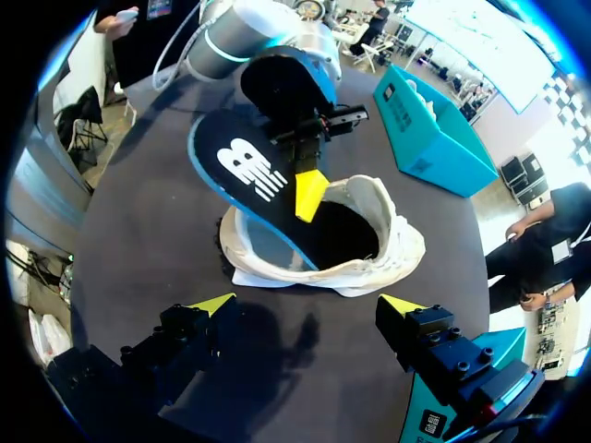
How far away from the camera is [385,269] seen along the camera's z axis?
21.8 cm

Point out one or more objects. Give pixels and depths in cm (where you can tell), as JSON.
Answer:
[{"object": "blue insole", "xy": [249, 175], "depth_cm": 11.3}, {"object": "white shoe", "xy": [397, 245]}]

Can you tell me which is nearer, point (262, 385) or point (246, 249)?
point (246, 249)

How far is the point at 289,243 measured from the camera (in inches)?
5.56

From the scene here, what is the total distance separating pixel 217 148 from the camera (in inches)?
3.60

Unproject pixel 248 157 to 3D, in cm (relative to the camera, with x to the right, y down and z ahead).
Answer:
(-3.8, -4.4, 11.3)

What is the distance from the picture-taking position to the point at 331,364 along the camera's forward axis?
21.8cm

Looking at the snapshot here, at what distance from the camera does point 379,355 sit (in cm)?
23.6

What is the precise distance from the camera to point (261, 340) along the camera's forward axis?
8.34 inches

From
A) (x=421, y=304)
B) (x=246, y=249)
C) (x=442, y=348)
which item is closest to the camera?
(x=442, y=348)

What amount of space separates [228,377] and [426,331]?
0.801 feet

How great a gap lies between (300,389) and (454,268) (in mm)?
388

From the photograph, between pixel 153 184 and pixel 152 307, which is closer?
pixel 152 307

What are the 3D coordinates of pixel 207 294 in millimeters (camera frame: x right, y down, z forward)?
(-130, 87, 215)

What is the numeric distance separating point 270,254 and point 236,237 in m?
0.037

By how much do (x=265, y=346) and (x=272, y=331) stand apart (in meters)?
0.023

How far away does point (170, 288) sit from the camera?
0.202 metres

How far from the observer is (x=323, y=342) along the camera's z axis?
22.9 cm
